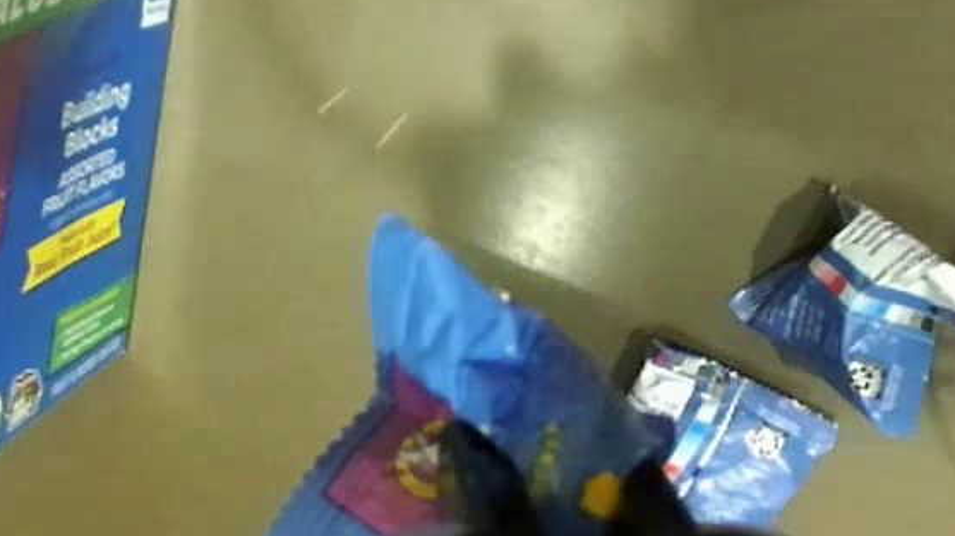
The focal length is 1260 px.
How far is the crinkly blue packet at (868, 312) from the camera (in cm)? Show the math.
Physical size: about 5.1 cm
Edges: (818, 374), (925, 245)
Apparent size = sqrt((925 - 818)^2 + (374 - 245)^2) = 168 px
Distance = focal length * physical size / apparent size = 1260 * 5.1 / 168 = 38.2 cm
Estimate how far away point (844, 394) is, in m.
0.405
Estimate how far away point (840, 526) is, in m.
0.455
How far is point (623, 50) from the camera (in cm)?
40.9
